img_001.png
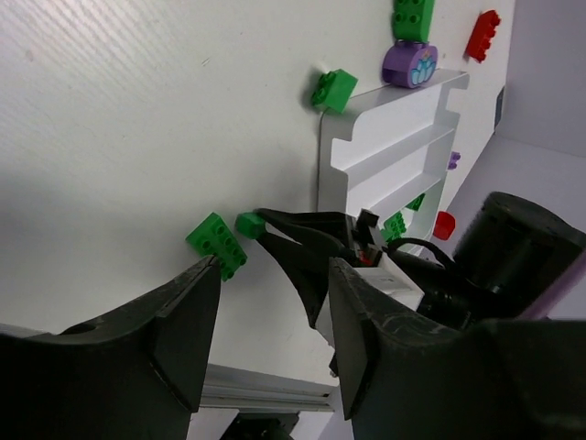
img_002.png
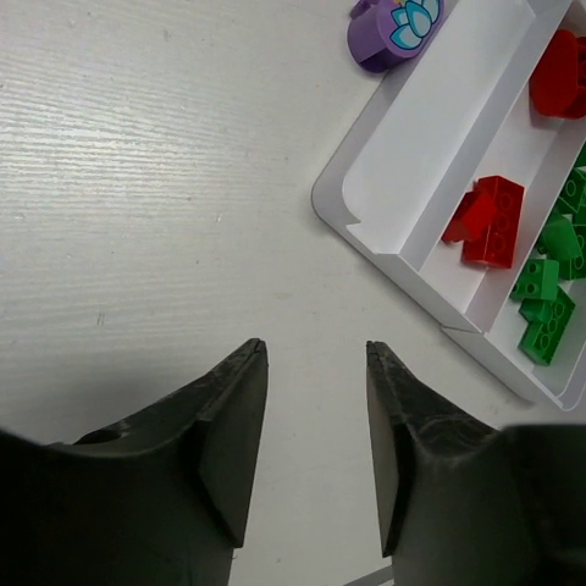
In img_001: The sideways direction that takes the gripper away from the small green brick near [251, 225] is right.
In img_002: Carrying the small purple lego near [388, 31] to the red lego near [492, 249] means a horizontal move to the right in the frame.
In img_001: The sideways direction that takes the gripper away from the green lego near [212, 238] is right.
